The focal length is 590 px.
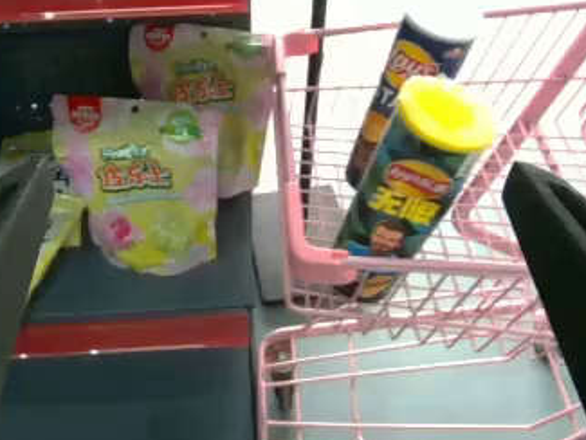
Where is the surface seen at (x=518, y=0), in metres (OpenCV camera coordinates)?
(0.773, -0.762, 2.124)

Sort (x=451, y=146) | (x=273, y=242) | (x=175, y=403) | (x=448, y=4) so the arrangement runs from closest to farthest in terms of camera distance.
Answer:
1. (x=451, y=146)
2. (x=448, y=4)
3. (x=175, y=403)
4. (x=273, y=242)

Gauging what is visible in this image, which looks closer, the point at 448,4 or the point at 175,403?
the point at 448,4

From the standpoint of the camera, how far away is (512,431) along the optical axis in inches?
43.48

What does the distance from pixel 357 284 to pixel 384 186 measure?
0.104 meters

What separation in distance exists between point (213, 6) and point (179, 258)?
14.39 inches

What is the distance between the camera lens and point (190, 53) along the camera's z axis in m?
0.655

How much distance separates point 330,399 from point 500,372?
330mm

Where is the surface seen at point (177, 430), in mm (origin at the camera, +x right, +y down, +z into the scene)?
(-185, 335, 942)

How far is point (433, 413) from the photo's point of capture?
3.648ft

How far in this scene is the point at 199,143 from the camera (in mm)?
558

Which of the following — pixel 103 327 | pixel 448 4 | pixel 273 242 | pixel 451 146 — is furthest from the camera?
pixel 273 242

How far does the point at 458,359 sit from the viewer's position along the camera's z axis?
1.185 meters

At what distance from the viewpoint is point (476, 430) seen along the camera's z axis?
1098 mm

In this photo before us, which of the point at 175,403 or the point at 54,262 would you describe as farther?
the point at 175,403

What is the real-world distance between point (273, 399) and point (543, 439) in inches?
18.71

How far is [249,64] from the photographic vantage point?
2.154ft

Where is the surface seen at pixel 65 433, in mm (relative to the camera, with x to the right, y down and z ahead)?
(-364, 342, 927)

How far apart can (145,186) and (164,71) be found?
6.10 inches

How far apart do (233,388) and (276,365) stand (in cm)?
10.2

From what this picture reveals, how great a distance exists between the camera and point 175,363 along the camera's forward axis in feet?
3.285

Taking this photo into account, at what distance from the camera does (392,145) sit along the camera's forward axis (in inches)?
16.63

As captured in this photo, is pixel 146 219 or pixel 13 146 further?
pixel 13 146
